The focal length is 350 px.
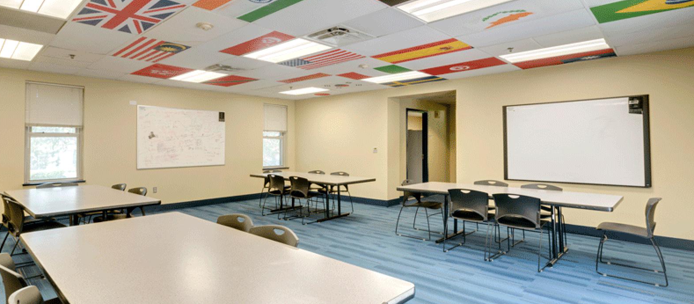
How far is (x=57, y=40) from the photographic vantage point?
164 inches

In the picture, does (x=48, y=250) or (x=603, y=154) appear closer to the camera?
(x=48, y=250)

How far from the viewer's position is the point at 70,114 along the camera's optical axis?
6.17 m

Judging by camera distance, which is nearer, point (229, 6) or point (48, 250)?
point (48, 250)

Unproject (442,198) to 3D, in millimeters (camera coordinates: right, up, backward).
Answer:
(1868, -901, -6818)

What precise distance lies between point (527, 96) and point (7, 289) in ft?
21.1

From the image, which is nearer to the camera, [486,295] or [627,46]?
[486,295]

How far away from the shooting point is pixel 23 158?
18.8 feet

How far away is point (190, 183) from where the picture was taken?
775 cm

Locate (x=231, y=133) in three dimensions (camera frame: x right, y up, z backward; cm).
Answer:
(-279, 45, -844)

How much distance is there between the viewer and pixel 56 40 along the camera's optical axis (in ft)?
13.6

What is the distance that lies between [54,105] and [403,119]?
6809 mm

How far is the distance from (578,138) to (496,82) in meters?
1.59

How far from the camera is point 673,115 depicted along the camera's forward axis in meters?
4.69

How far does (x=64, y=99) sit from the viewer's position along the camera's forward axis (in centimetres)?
611

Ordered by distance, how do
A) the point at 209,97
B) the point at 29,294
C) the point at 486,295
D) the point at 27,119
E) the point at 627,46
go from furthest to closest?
the point at 209,97
the point at 27,119
the point at 627,46
the point at 486,295
the point at 29,294

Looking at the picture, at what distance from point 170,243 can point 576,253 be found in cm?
464

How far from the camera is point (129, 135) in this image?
6.89m

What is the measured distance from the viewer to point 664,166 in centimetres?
476

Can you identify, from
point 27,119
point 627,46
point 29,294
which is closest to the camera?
point 29,294

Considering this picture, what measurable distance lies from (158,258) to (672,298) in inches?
162

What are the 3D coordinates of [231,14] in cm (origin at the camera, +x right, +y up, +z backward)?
(-112, 134, -339)

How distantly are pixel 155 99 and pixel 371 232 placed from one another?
17.1ft
